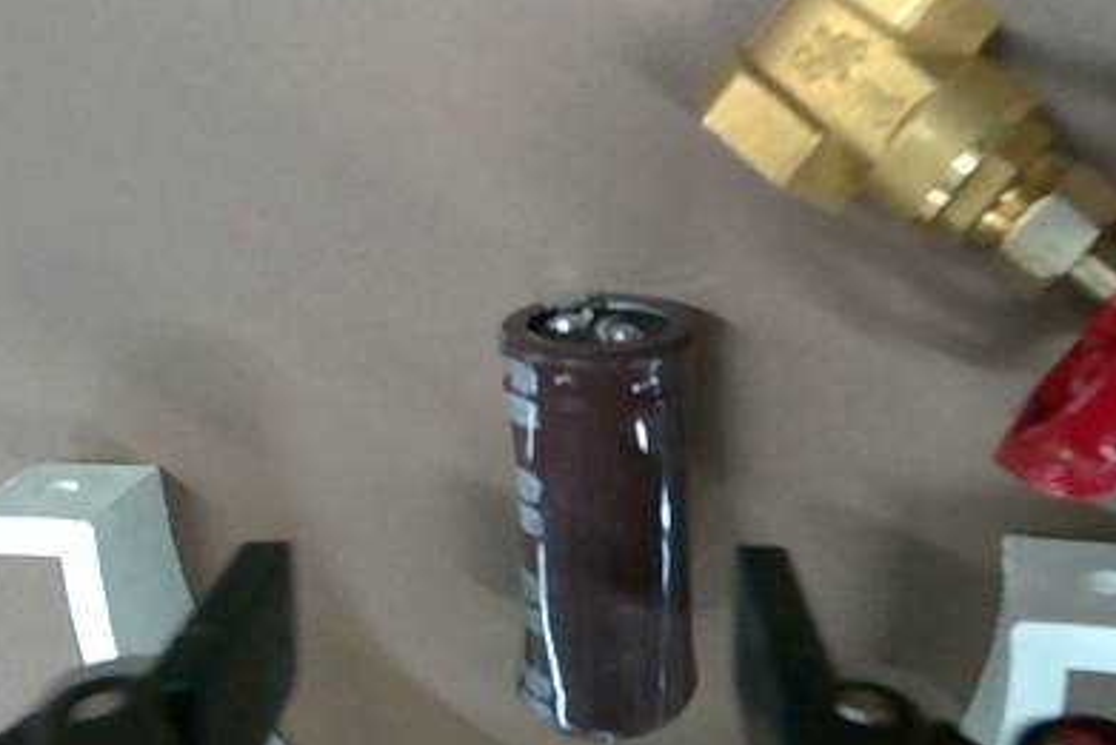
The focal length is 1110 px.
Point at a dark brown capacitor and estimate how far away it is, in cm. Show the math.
Pixel: (603, 515)
Opposite edges: (599, 295), (599, 737)
Apparent size = 737 - 295 = 442 px
Actual size ≈ 6.6 cm
Depth = focal length × actual size / apparent size = 1110 × 6.6 / 442 = 16.6 cm
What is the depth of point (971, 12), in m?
0.139
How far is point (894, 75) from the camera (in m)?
0.138
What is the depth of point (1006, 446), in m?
0.134
